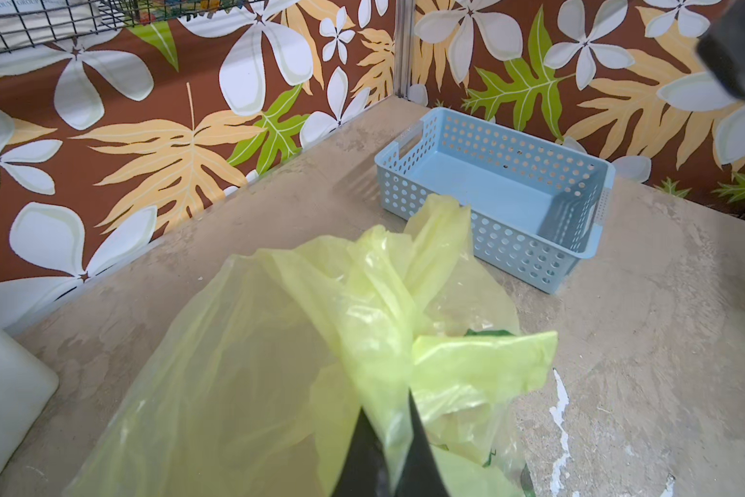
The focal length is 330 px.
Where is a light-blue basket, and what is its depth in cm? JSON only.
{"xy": [535, 189], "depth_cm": 56.4}
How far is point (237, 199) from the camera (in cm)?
53.1
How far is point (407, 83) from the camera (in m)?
0.853
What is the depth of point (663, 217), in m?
0.526
